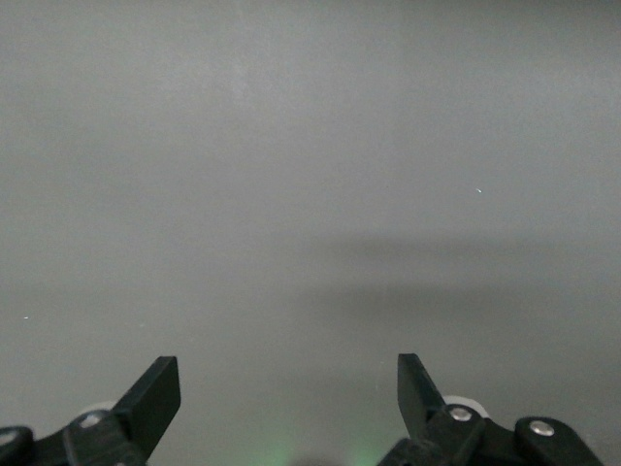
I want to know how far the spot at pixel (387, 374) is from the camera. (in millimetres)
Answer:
609
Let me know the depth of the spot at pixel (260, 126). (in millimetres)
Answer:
515
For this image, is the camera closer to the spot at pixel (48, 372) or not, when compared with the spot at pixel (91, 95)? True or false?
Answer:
False.
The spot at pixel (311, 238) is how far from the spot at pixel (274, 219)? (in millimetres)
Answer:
61
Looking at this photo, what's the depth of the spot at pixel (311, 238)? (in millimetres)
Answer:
554
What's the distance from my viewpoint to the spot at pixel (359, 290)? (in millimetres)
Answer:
573
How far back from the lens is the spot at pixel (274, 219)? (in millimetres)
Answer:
548
